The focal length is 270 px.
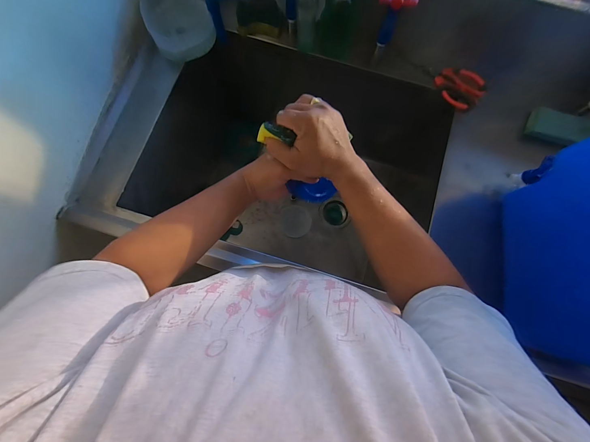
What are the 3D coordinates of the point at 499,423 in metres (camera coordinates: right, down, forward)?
(0.113, 0.112, 0.149)

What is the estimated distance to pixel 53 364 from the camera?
6.68 inches

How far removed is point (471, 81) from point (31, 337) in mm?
795

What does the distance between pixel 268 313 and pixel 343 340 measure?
8.6 centimetres

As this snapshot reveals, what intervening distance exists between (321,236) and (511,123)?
21.84 inches

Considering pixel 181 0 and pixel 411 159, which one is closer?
pixel 181 0

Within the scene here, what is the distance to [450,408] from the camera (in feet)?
0.536

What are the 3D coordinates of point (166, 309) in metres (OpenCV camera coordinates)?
(-0.097, 0.067, 0.206)

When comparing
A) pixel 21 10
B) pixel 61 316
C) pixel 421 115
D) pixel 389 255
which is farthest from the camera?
pixel 421 115

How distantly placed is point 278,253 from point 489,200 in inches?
22.99

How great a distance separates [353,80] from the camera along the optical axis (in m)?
0.817

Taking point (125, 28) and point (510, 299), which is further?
point (125, 28)

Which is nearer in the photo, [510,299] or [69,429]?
[69,429]

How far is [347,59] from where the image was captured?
2.048ft

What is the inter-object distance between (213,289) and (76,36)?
538mm

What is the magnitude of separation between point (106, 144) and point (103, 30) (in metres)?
0.209

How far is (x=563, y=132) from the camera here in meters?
0.557

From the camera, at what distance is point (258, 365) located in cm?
19.3

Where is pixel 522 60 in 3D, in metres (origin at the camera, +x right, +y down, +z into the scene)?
(0.446, -0.316, 0.532)

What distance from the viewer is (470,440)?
14.7 cm

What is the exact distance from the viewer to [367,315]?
8.77 inches

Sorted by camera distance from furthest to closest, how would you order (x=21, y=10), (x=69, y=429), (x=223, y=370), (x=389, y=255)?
(x=21, y=10), (x=389, y=255), (x=223, y=370), (x=69, y=429)

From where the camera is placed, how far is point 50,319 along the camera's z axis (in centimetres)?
20.1
